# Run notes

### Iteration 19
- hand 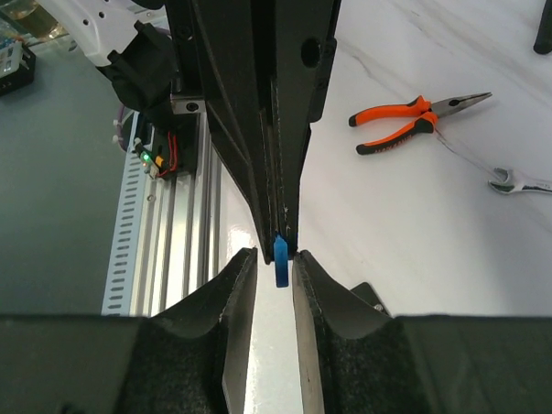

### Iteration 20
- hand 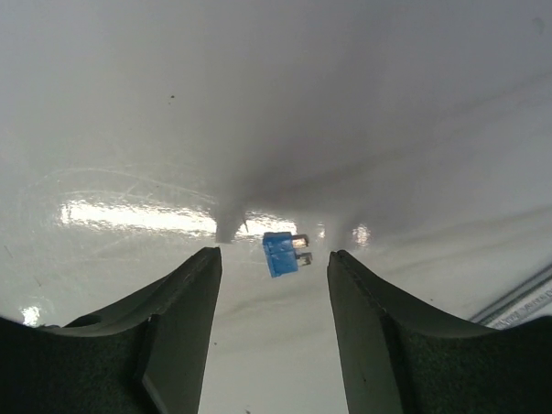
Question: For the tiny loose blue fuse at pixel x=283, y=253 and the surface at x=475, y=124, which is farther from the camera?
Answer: the tiny loose blue fuse at pixel x=283, y=253

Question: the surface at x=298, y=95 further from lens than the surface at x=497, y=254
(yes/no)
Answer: no

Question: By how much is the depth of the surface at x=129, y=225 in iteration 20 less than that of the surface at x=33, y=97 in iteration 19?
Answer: 548 millimeters

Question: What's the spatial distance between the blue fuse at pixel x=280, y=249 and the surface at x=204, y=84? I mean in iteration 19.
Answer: 79 millimeters

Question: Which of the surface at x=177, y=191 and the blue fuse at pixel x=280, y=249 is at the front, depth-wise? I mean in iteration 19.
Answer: the blue fuse at pixel x=280, y=249

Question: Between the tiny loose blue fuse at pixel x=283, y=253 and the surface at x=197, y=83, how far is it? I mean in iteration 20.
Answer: 76 millimeters

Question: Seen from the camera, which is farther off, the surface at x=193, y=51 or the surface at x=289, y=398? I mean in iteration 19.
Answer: the surface at x=289, y=398

